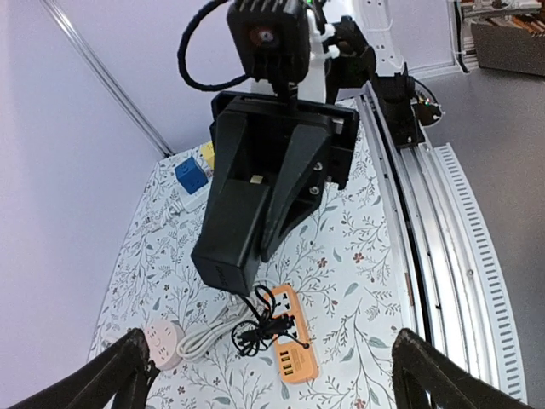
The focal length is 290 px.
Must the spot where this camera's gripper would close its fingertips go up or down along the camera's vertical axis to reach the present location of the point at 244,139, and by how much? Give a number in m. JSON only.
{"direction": "up", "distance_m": 0.089}

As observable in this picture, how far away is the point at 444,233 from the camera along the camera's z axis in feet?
1.374

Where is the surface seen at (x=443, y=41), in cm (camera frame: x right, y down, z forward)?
(47.9, -43.9, 62.3)

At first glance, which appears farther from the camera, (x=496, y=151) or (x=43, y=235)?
(x=43, y=235)

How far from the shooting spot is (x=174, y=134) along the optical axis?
98.1 cm

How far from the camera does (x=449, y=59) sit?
2.158 ft

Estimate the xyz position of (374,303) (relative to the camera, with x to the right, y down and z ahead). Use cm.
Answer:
(16.0, 15.8, 40.7)

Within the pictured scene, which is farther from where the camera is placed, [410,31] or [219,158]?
[410,31]

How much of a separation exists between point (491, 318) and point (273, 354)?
339 millimetres

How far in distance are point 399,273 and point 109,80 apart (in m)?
0.960

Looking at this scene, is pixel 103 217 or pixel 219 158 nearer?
pixel 219 158

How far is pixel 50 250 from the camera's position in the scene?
1.804 feet

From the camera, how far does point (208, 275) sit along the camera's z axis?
134 millimetres

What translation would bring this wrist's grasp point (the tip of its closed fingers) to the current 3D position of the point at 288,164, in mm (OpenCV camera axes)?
(9, -72, 60)

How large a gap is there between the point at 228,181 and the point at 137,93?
887 millimetres

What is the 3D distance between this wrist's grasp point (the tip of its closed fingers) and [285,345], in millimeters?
343

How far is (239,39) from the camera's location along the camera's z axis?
12.7 cm

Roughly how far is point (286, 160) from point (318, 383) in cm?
36.3

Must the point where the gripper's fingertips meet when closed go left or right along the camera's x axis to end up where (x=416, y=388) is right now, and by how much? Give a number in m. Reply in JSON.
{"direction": "right", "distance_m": 0.050}

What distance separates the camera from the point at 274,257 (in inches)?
21.18

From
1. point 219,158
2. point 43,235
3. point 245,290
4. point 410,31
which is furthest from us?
point 410,31

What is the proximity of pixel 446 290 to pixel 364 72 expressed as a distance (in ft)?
1.081

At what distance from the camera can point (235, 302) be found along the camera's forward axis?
465 mm

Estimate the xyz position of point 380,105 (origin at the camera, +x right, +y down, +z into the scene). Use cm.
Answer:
(25.8, -22.3, 62.4)

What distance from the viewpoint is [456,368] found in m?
0.062

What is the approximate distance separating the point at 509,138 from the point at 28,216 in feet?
3.513

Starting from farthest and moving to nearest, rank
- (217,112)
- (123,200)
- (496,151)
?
1. (123,200)
2. (496,151)
3. (217,112)
